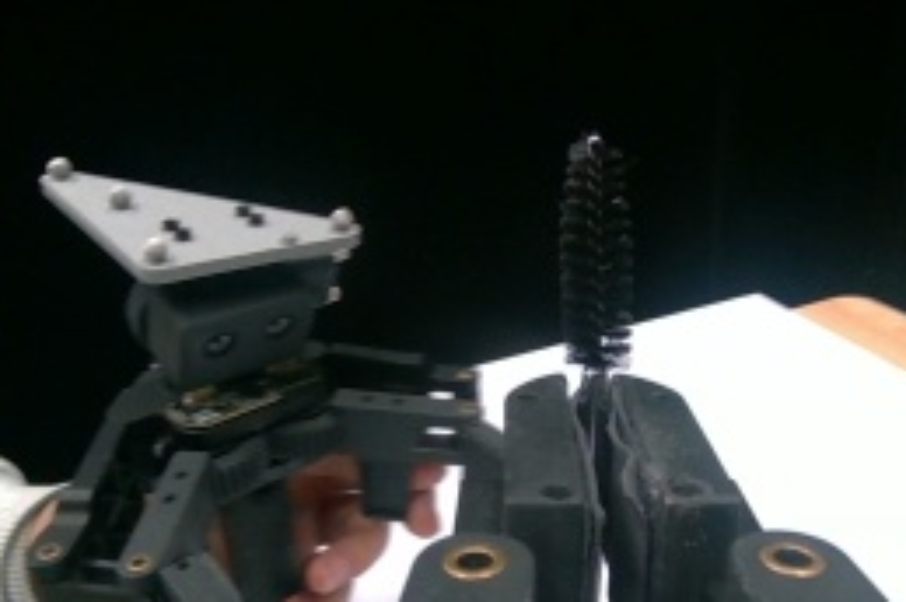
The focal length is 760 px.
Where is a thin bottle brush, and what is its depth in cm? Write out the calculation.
Position in the image: (592, 260)
Edge pixels: (561, 252), (631, 252)
Apparent size = 631 − 561 = 70 px
True size ≈ 1.1 cm
Distance = focal length × true size ÷ apparent size = 760 × 1.1 ÷ 70 = 11.9 cm
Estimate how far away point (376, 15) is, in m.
0.994
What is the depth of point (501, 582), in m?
0.067
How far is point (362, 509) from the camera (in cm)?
26.4
